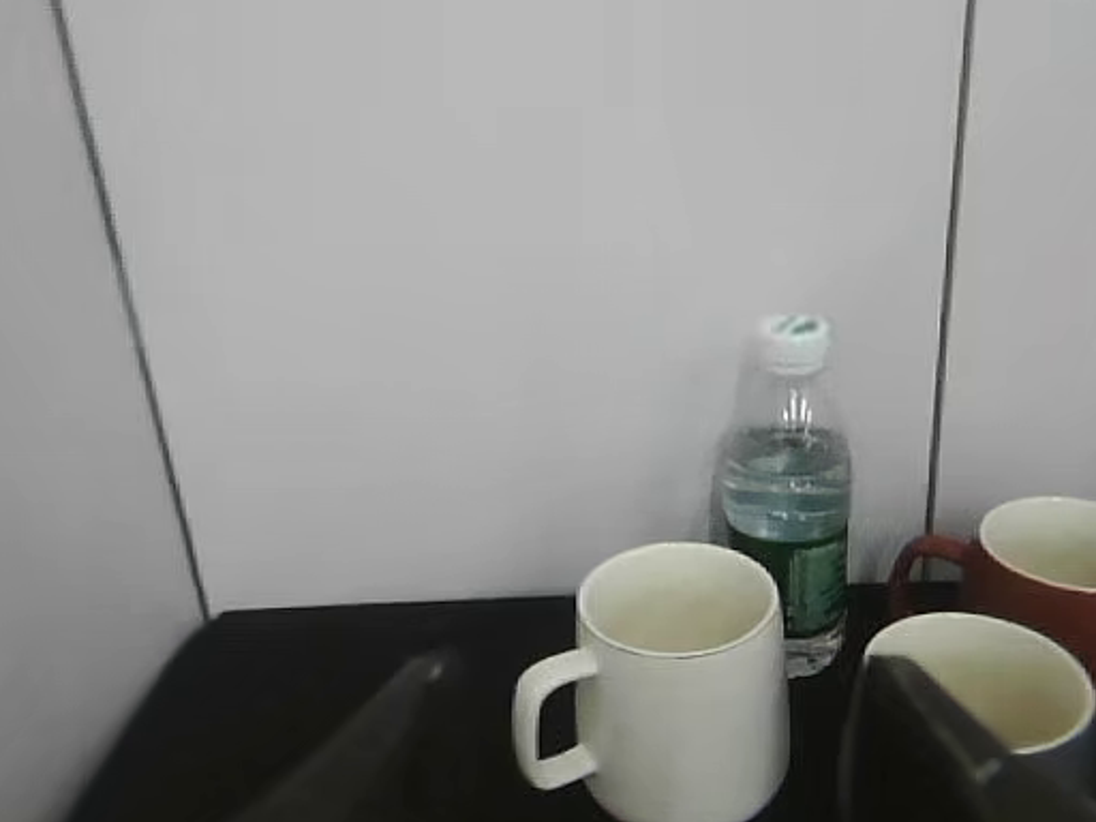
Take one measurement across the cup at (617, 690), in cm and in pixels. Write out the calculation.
True span ≈ 10.5 cm
Opposite edges: (516, 690), (786, 690)
Span in pixels = 786 − 516 = 270 px
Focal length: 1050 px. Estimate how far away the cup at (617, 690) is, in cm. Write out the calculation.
Depth = focal length × true span / span in pixels = 1050 × 10.5 / 270 = 40.8 cm
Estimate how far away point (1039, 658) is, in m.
0.39
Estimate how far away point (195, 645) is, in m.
0.54
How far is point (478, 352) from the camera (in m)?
0.52
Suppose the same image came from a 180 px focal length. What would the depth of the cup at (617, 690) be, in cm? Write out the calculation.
Depth = focal length × true span / span in pixels = 180 × 10.5 / 270 = 7.0 cm
